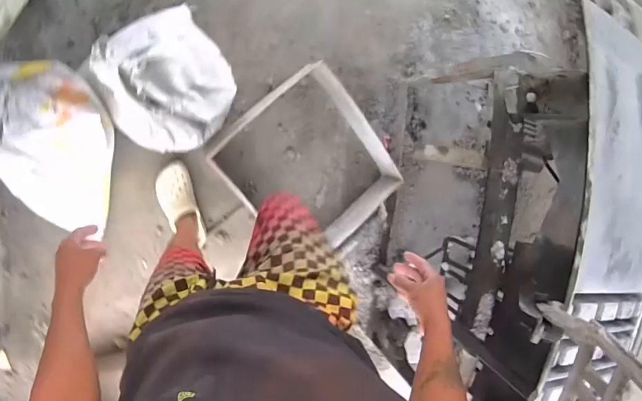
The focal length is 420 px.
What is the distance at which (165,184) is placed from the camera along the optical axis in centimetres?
118.9

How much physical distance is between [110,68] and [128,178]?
400 mm

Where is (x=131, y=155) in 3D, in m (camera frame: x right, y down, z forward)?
(-0.531, -0.141, 1.123)

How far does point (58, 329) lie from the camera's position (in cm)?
43.2

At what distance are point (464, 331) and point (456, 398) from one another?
1.954 feet

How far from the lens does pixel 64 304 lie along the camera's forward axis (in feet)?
1.547

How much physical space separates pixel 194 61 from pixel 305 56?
0.408 meters

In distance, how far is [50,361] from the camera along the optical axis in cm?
38.2

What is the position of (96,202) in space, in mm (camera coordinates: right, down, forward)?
(-638, -9, 1099)

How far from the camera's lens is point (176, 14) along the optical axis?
1102 millimetres

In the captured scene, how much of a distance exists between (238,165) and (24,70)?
2.292 feet

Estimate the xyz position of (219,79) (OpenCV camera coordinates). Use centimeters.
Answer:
(-25.5, -32.9, 107.9)

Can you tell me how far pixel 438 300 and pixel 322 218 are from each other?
2.676 ft

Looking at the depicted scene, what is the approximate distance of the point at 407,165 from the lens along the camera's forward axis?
58.92 inches

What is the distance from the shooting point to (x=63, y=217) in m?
1.030

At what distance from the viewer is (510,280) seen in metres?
1.008

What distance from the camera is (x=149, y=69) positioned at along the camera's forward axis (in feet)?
3.146

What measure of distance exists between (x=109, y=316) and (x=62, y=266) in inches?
30.86
